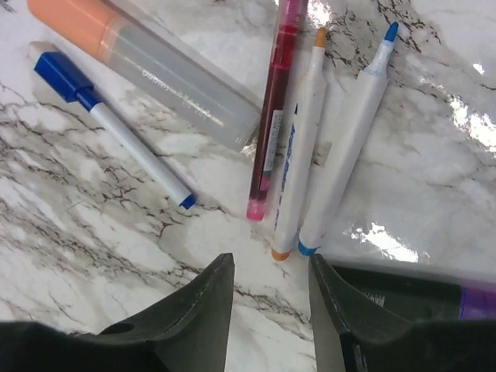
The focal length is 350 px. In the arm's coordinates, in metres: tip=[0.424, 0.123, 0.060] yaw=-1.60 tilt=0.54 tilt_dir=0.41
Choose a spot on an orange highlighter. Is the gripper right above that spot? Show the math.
Orange highlighter: at (96, 27)
Spot straight below the gripper: (289, 229)
Gap right in the image ≈ -0.086 m
Gap up in the image ≈ 0.095 m
Image right, in the arm's axes = (cos(yaw), sin(yaw)) = (cos(-1.60), sin(-1.60)) = (-0.029, -1.000)
Image up, in the arm's axes = (-sin(yaw), cos(yaw)) = (1.000, -0.029)
Move = gap right · image right + gap up · image up = -0.086 · (-0.029, -1.000) + 0.095 · (1.000, -0.029) = (0.097, 0.083) m
Goal = tip + move = (0.424, 0.123) + (0.097, 0.083) = (0.521, 0.206) m
Distance to move = √(0.097² + 0.083²) = 0.128 m
Lined up (within 0.02 m)? 0.128 ≥ 0.02, so no
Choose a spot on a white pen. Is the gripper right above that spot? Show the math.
White pen: at (360, 107)
Spot straight below the gripper: (289, 229)
Gap right in the image ≈ 0.032 m
Gap up in the image ≈ 0.061 m
Image right, in the arm's axes = (cos(yaw), sin(yaw)) = (cos(-1.60), sin(-1.60)) = (-0.029, -1.000)
Image up, in the arm's axes = (-sin(yaw), cos(yaw)) = (1.000, -0.029)
Move = gap right · image right + gap up · image up = 0.032 · (-0.029, -1.000) + 0.061 · (1.000, -0.029) = (0.060, -0.034) m
Goal = tip + move = (0.424, 0.123) + (0.060, -0.034) = (0.484, 0.089) m
Distance to move = √(0.060² + (-0.034)²) = 0.069 m
Lined up (within 0.02 m)? 0.069 ≥ 0.02, so no
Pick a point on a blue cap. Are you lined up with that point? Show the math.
Blue cap: at (303, 249)
Spot straight below the gripper: (289, 229)
Gap right in the image ≈ 0.008 m
Gap up in the image ≈ -0.011 m
Image right, in the arm's axes = (cos(yaw), sin(yaw)) = (cos(-1.60), sin(-1.60)) = (-0.029, -1.000)
Image up, in the arm's axes = (-sin(yaw), cos(yaw)) = (1.000, -0.029)
Move = gap right · image right + gap up · image up = 0.008 · (-0.029, -1.000) + (-0.011) · (1.000, -0.029) = (-0.011, -0.008) m
Goal = tip + move = (0.424, 0.123) + (-0.011, -0.008) = (0.413, 0.115) m
Distance to move = √((-0.011)² + (-0.008)²) = 0.014 m
Lined up (within 0.02 m)? 0.014 < 0.02, so yes
